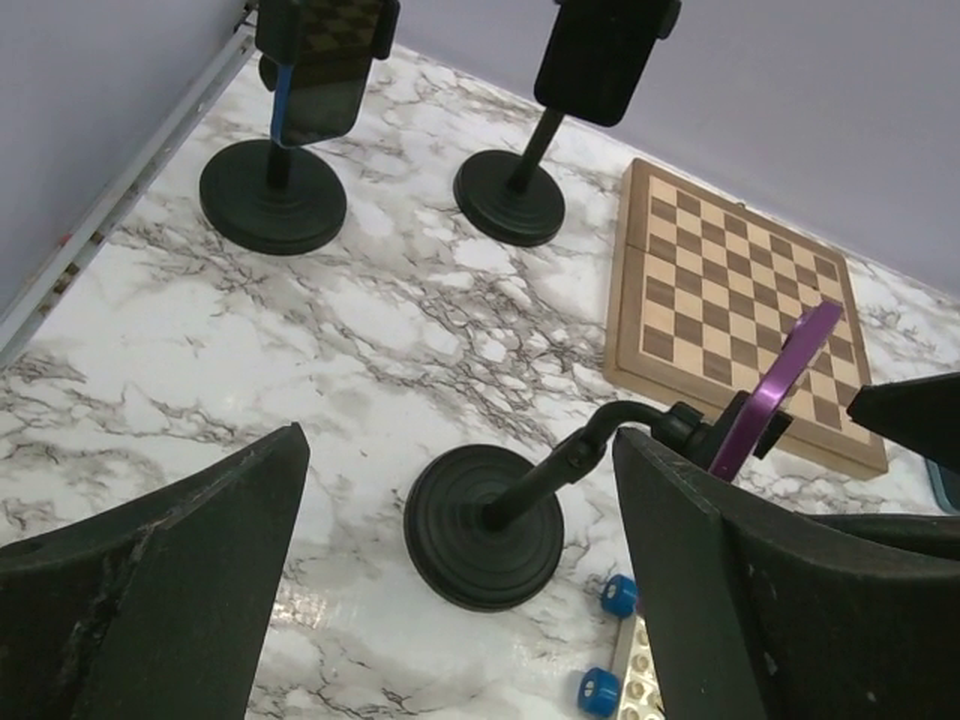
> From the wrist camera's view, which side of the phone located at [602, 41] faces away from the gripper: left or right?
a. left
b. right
b
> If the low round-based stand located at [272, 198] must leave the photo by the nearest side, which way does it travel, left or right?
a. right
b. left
b
